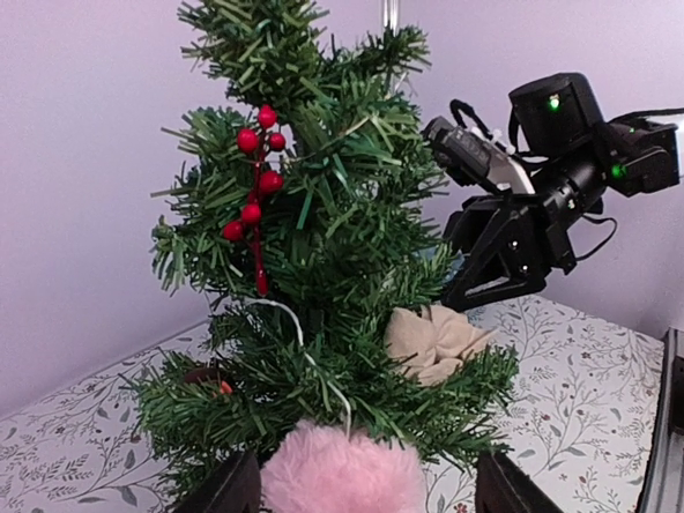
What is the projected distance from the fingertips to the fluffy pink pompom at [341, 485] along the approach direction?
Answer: The fluffy pink pompom at [341, 485]: 0.015 m.
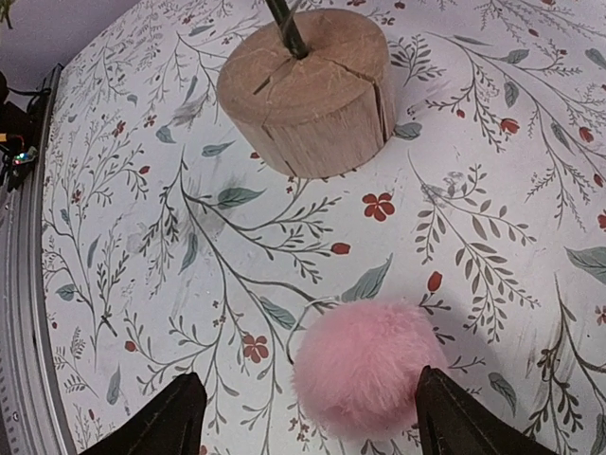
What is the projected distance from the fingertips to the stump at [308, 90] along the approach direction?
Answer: The stump at [308, 90]: 0.090 m.
